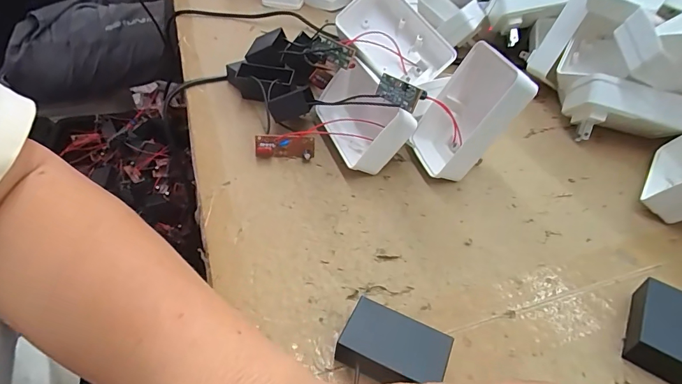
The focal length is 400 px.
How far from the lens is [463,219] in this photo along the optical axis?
0.885ft

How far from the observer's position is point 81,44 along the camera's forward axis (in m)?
0.819

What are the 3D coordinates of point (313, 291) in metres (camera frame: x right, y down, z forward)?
(-0.015, 0.055, 0.221)

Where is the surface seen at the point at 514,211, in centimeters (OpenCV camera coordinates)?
(12.2, 1.4, 28.1)

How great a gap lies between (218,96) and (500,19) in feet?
1.010

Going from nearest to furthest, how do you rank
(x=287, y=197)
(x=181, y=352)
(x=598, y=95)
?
(x=181, y=352), (x=287, y=197), (x=598, y=95)

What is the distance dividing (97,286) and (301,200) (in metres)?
0.136

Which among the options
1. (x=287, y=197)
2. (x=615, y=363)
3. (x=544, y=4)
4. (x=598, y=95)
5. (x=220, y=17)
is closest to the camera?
(x=615, y=363)

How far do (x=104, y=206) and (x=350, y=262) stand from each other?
137 mm

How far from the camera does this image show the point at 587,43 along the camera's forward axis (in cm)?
38.9

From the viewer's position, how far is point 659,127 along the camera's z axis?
329mm

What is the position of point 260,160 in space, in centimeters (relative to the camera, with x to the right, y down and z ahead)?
(-6.1, -2.4, 30.3)

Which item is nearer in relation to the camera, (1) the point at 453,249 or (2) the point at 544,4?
(1) the point at 453,249

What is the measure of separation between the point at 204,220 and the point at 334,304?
0.103 metres

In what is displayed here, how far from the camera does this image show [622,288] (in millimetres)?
239

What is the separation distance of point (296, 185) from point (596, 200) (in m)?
0.220

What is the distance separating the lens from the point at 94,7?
2.864 ft

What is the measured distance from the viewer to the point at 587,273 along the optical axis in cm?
24.4

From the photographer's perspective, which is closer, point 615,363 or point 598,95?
point 615,363

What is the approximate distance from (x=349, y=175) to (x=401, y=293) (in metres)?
0.102

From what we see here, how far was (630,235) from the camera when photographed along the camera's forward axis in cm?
27.0

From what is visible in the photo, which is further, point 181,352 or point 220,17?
point 220,17

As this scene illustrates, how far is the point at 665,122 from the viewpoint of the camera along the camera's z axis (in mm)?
323
